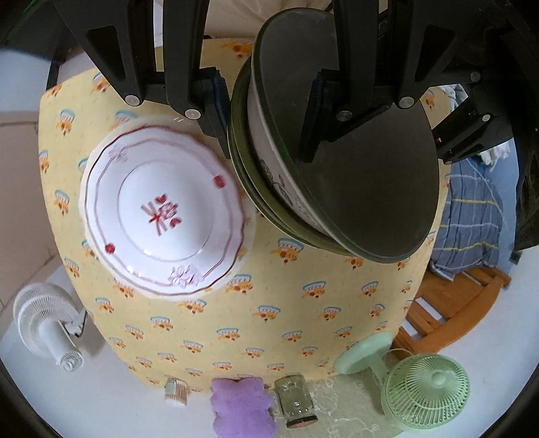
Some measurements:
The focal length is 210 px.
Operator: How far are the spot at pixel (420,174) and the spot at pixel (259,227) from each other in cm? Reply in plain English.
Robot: Estimated: 18.8 cm.
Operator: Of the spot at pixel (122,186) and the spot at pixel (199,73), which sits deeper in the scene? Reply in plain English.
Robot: That would be the spot at pixel (122,186).
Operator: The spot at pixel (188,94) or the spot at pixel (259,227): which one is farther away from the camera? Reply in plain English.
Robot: It would be the spot at pixel (259,227).
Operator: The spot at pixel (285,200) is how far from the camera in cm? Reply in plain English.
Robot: That's 8.6 cm.
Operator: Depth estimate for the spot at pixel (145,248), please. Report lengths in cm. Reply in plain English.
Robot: Roughly 20.7 cm from the viewpoint.
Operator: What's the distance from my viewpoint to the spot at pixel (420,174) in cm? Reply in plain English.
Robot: Around 10.7 cm.
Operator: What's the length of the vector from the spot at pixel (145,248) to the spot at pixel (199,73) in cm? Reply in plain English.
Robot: Somewhere around 21.1 cm.
